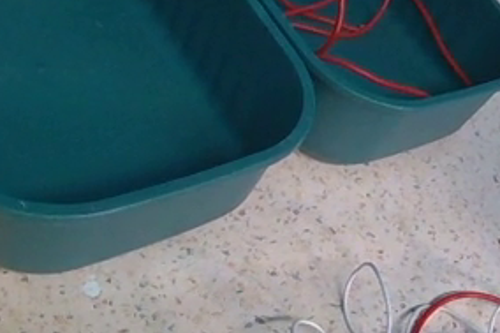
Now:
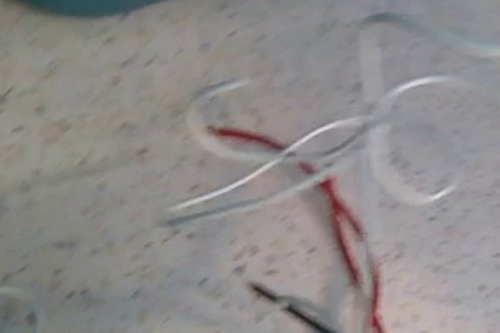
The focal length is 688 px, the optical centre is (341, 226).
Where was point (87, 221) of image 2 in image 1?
[348, 292]
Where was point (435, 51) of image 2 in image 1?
out of view
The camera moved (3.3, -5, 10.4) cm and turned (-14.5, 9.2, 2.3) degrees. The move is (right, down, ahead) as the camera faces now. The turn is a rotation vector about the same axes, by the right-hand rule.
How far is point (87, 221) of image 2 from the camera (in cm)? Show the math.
In image 1: (348, 292)
Lens distortion: small
With the camera's turn undone = (348, 292) rotated by (14.5, -9.2, -2.3) degrees = (235, 118)
Shift in x = 235 - 87 = 148 px
Pixels from centre = 235 - 341 = -106 px
Depth = (focal length * move right - pixels from centre * move ahead) / shift = (688 * 3.3 - (-106) * 10.4) / 148 = (2270.4 - (-1102.4)) / 148 = 3372.8 / 148 = 22.8 cm
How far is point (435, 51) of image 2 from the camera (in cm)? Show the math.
In image 1: out of view, so can't triangulate
Depth by eye ~ 35.0 cm
